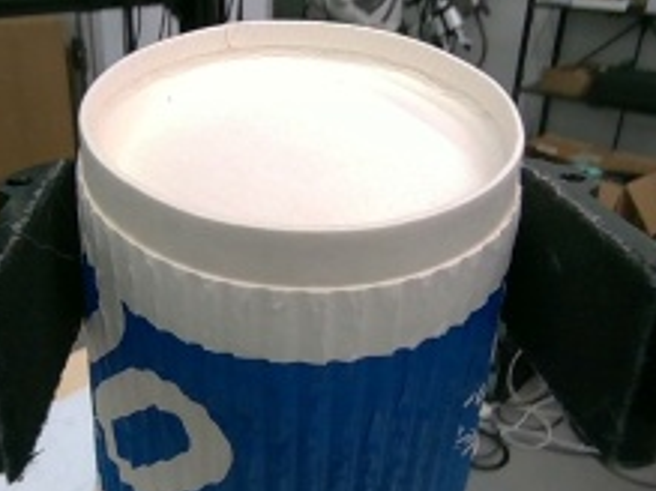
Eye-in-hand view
**Question:** What depth would a depth sensor at the camera report for the surface at x=432, y=405? A rough figure will do. Don't use digits.
**Answer:** nine centimetres

**Question:** quick check: the surface at x=597, y=148 or the surface at x=259, y=396 closer to cam?
**Answer:** the surface at x=259, y=396

**Question:** Of the surface at x=435, y=465 and the surface at x=43, y=103, which sits deeper in the scene?
**Answer:** the surface at x=43, y=103

**Question:** For the log: distance between the surface at x=259, y=396 and the surface at x=435, y=465? A rough figure will do. Don't use digits.
**Answer:** three centimetres

**Question:** Give me the depth of the surface at x=654, y=258. A rough figure will do. Don't use digits.
**Answer:** eight centimetres

